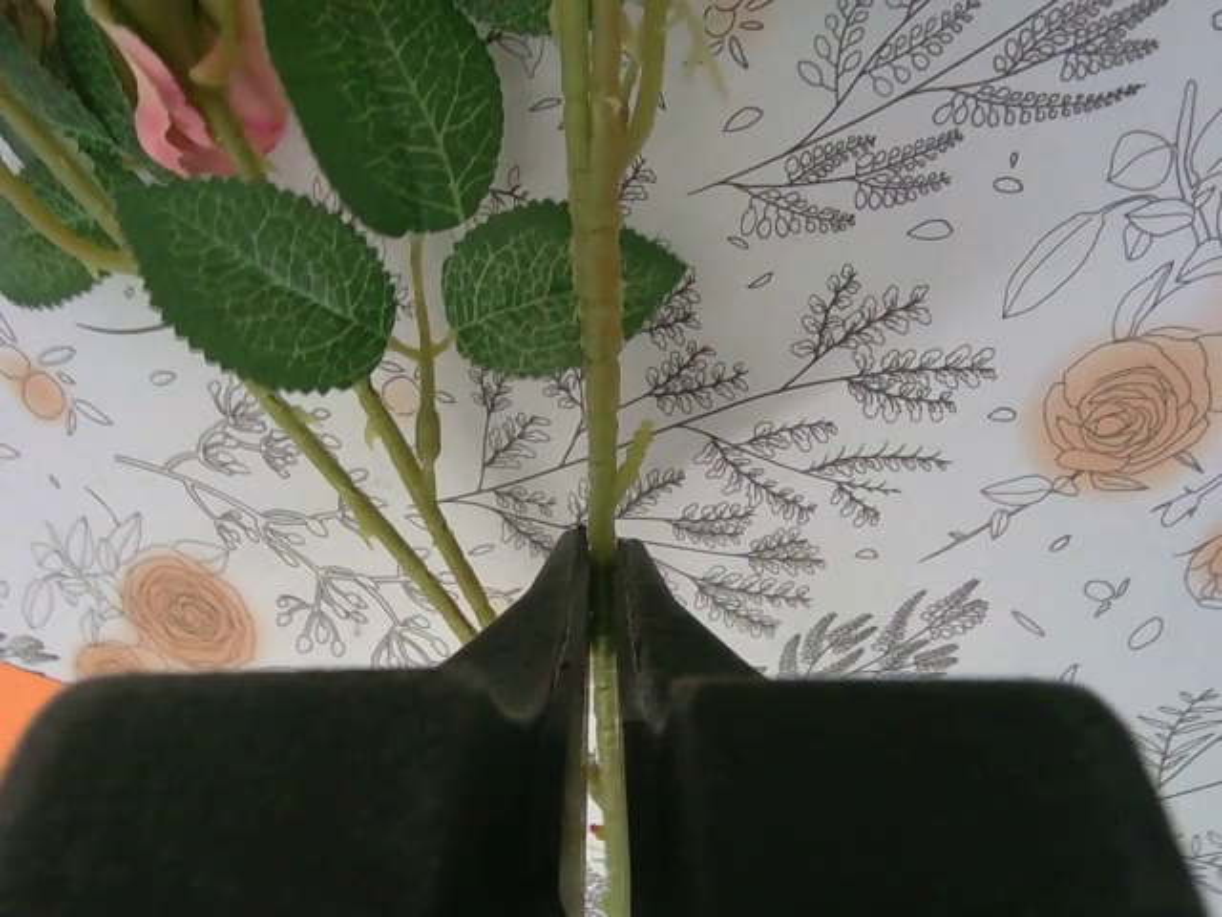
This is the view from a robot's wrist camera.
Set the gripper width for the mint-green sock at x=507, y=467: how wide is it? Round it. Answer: I can't tell, because I don't see any mint-green sock.
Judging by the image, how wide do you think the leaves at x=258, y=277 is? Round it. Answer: roughly 3cm
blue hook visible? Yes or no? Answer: no
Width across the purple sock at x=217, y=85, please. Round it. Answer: I'd need a view that shows the purple sock, and this one doesn't.
